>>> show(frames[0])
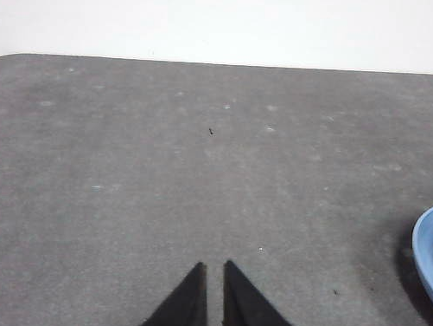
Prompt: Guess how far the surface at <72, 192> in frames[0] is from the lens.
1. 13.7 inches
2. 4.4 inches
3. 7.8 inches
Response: 1

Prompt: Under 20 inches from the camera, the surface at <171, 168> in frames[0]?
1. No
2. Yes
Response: 2

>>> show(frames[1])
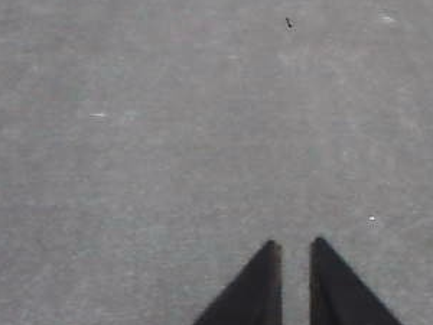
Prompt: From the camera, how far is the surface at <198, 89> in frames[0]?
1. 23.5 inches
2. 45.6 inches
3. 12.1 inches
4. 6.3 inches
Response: 1

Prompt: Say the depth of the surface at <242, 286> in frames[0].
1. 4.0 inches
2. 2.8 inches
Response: 1

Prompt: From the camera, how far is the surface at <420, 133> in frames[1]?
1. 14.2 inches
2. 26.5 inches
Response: 1

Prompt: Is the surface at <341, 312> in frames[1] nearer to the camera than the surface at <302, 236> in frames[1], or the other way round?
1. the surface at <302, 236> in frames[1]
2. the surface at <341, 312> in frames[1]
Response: 2

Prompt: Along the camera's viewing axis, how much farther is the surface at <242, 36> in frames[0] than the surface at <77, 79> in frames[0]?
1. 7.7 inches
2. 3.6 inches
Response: 2

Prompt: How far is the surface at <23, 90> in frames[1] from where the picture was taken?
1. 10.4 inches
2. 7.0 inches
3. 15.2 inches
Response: 3

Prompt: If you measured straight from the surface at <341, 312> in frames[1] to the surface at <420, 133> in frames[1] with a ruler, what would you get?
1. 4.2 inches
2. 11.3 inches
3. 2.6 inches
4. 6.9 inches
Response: 2

